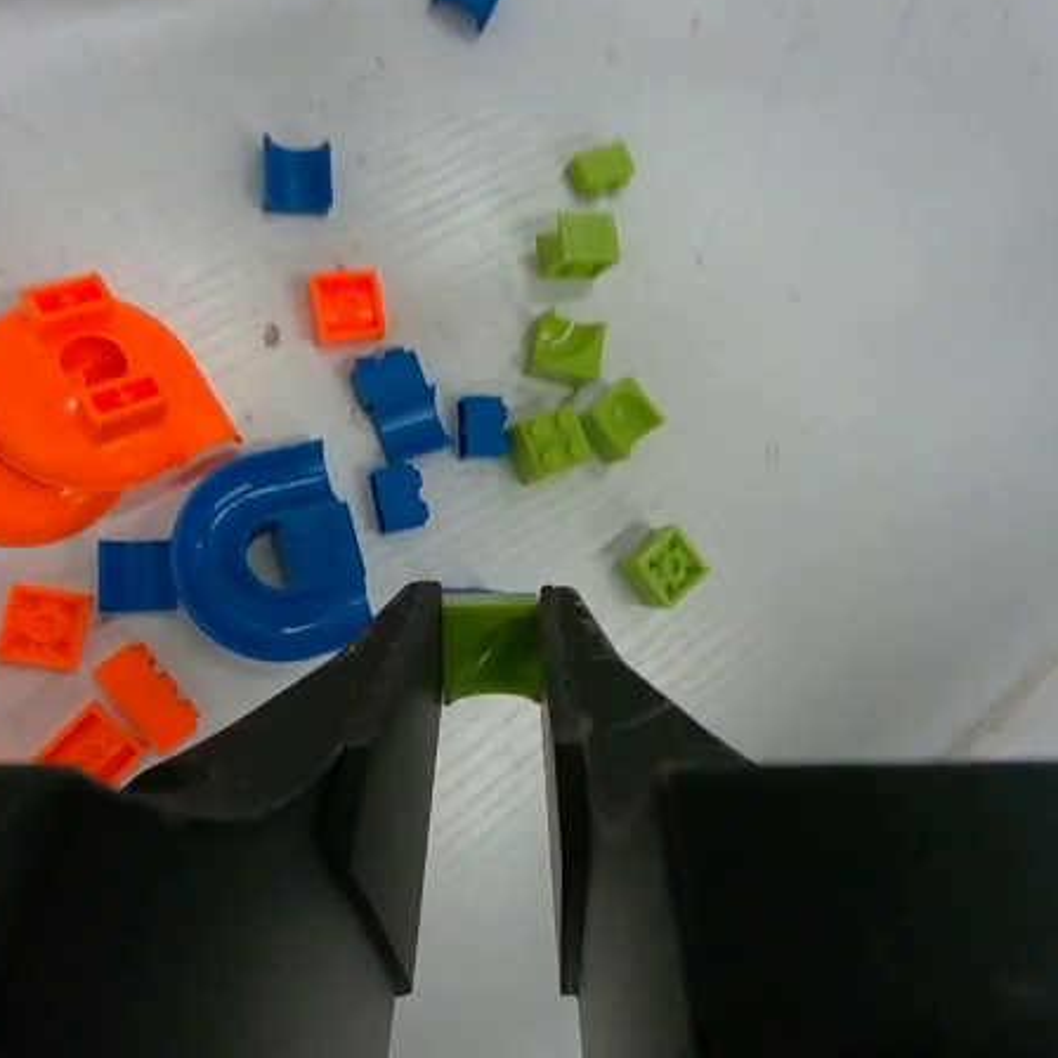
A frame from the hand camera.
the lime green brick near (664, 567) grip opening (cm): 2
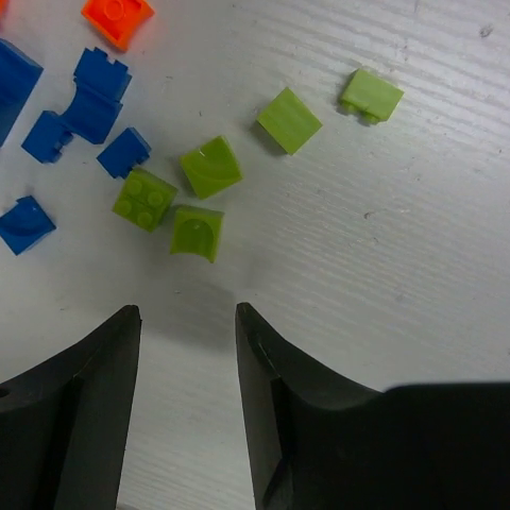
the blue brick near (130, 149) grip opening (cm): 1
